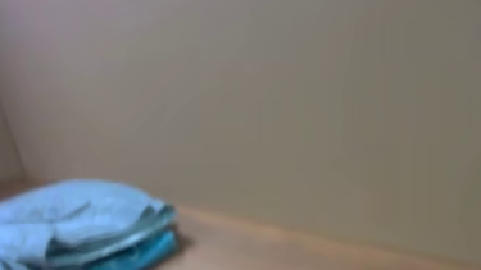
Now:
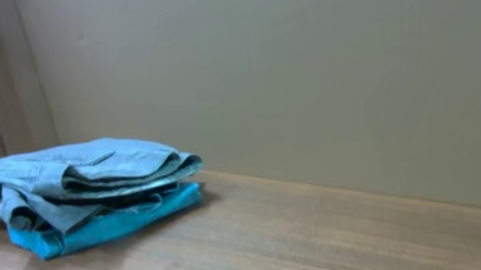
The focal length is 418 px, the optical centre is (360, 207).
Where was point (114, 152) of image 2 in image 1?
[89, 203]
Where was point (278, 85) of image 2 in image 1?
[250, 139]
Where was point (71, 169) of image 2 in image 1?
[53, 239]
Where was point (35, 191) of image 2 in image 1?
[18, 260]
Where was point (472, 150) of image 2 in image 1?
[426, 212]
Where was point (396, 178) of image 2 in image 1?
[358, 230]
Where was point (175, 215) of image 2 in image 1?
[151, 265]
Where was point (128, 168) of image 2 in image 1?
[106, 222]
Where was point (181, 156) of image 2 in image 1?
[156, 208]
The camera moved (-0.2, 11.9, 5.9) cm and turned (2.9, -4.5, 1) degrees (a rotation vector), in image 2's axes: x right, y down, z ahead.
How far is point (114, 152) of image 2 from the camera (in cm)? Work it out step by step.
Match in image 1: (89, 203)
Lens distortion: small
Without the rotation = (89, 203) rotated by (-2.9, 4.5, -1) degrees = (133, 228)
Disparity in y = 228 - 152 = 76 px
Pixels from centre = 228 - 207 = 21 px
Depth = (focal length * move down - pixels from centre * move ahead) / disparity = (418 * 11.9 - 21 * 5.9) / 76 = (4974.2 - 123.9) / 76 = 4850.3 / 76 = 63.8 cm
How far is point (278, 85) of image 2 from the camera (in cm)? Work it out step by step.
Match in image 1: (250, 139)
Lens distortion: small
Without the rotation = (250, 139) rotated by (-2.9, 4.5, -1) degrees = (284, 163)
Disparity in y = 163 - 85 = 78 px
Pixels from centre = 163 - 207 = -44 px
Depth = (focal length * move down - pixels from centre * move ahead) / disparity = (418 * 11.9 - (-44) * 5.9) / 78 = (4974.2 - (-259.6)) / 78 = 5233.8 / 78 = 67.1 cm
